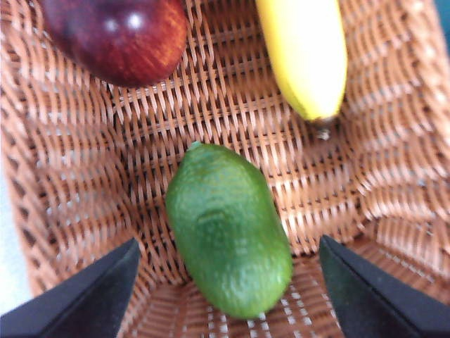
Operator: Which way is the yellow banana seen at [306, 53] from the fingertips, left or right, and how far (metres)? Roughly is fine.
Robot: Lining my fingers up with the yellow banana seen at [306, 53] takes a sideways move of 0.04 metres right.
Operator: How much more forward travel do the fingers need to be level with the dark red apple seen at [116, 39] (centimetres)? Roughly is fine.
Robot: Only counting the approach direction, the dark red apple seen at [116, 39] is forward of the fingertip plane by 5 centimetres.
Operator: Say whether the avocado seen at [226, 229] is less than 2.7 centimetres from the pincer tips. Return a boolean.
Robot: true
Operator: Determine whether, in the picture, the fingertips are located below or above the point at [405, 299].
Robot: The fingertips appear above the point at [405, 299] in the picture.
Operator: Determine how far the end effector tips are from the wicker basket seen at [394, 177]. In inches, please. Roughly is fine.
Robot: Straight-line range from the fingertips to the wicker basket seen at [394, 177]: 4 inches.
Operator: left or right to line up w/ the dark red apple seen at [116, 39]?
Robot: In the photo, the dark red apple seen at [116, 39] is found to the left of the gripper.
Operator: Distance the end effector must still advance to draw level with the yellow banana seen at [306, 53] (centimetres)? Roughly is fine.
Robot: In the gripper's forward direction, the gap from the tips to the yellow banana seen at [306, 53] measures 6 centimetres.
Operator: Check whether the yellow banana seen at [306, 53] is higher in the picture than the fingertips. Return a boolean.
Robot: True.
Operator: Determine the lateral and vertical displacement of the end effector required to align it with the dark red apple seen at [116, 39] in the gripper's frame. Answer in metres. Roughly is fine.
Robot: The alignment correction needed for the dark red apple seen at [116, 39] in the gripper frame is 0.05 metres left and 0.08 metres up.
